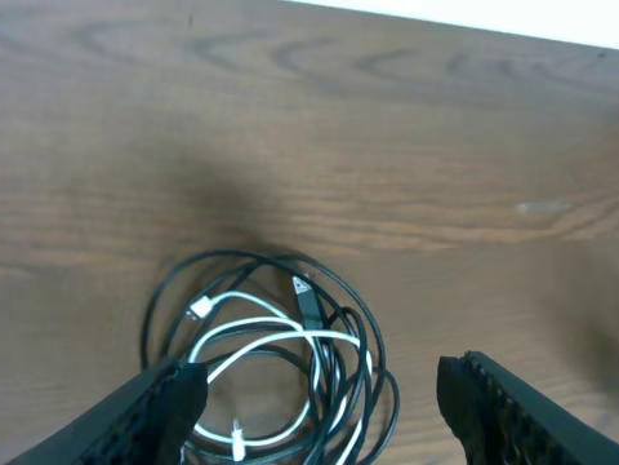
Range to point (134, 72)?
Answer: 41.8 centimeters
Range to point (588, 153)?
Answer: 55.8 centimeters
Range to point (472, 103)?
Answer: 53.7 centimeters
